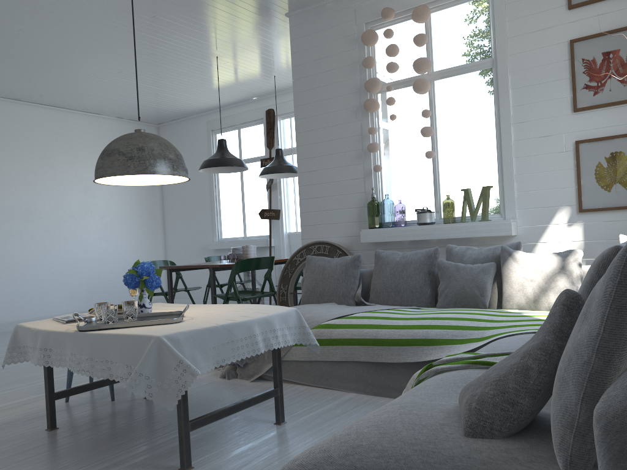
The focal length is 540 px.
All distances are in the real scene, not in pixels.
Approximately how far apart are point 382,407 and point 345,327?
2.09 metres

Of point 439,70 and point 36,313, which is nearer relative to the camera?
point 439,70

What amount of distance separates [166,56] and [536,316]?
226 inches

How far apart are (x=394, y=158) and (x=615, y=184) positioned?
6.53ft

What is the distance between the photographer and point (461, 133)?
5028 mm

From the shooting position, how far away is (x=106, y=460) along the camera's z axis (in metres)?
2.97

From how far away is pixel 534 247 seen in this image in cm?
463

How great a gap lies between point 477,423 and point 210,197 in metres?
9.07

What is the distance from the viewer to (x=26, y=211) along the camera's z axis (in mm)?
8808

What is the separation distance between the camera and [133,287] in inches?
134

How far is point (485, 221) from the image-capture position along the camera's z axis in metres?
4.75

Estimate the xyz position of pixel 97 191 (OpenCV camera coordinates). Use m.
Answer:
(-3.92, -0.96, 9.86)

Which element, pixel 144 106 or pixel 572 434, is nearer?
pixel 572 434

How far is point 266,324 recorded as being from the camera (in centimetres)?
325

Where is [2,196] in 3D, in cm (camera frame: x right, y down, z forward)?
(-488, -76, 852)

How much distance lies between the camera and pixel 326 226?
586cm

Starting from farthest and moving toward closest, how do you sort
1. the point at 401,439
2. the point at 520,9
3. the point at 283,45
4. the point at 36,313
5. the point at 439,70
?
the point at 36,313 > the point at 283,45 > the point at 439,70 > the point at 520,9 > the point at 401,439

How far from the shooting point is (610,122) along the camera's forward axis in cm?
426

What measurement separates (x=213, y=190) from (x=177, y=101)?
1719 mm

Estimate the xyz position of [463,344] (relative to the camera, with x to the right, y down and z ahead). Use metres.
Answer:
(0.97, 0.65, 3.51)

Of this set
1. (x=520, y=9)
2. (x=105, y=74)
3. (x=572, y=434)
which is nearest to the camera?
(x=572, y=434)

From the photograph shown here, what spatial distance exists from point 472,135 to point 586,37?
3.83 ft

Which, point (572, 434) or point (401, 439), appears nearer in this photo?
point (572, 434)
